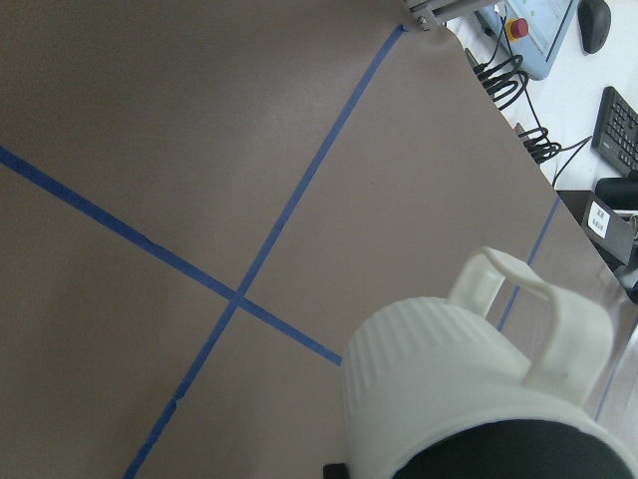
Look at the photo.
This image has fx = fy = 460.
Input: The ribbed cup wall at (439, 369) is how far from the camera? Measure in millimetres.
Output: 165 mm.
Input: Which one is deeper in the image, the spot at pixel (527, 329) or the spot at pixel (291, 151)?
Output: The spot at pixel (527, 329).
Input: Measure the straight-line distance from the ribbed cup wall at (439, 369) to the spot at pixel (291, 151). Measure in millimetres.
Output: 328 mm.
